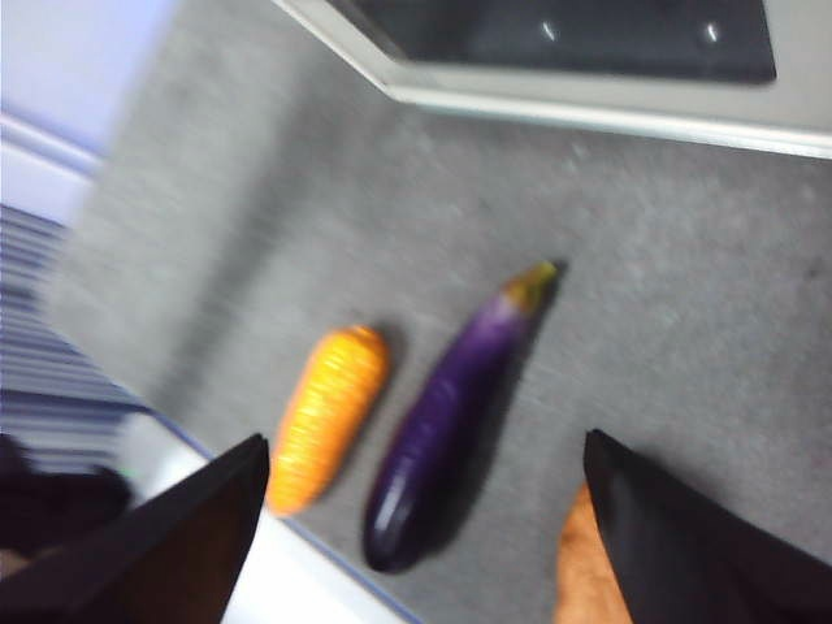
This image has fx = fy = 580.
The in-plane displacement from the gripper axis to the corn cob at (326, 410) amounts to 6.4 centimetres to the left and 12.4 centimetres down.
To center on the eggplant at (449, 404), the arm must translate right.
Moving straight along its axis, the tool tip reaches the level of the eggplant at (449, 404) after 18.0 centimetres.
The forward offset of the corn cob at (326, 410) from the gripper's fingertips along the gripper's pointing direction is 22.3 centimetres.
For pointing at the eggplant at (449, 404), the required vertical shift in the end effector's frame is down.
